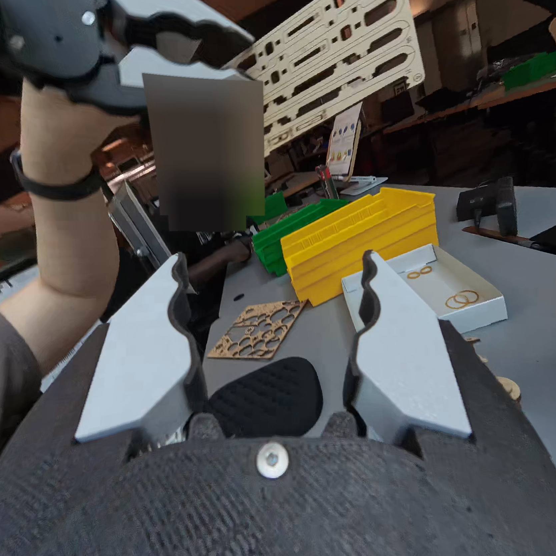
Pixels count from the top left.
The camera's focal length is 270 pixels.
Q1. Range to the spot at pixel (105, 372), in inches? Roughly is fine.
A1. 3 in

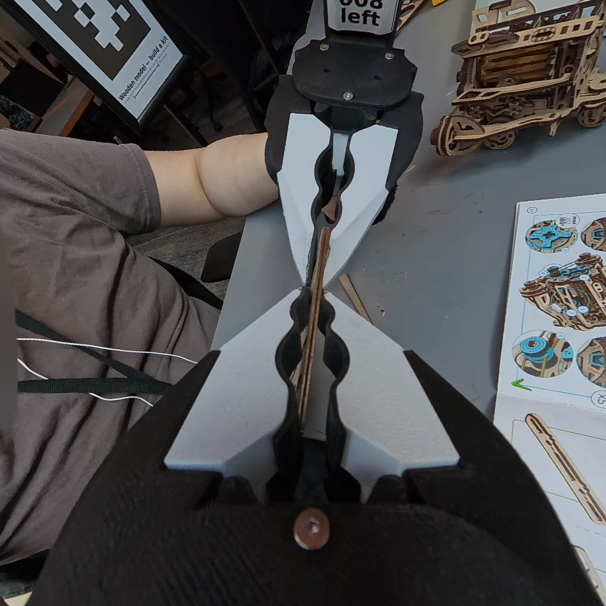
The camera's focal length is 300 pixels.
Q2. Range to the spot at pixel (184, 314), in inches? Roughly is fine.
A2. 17 in

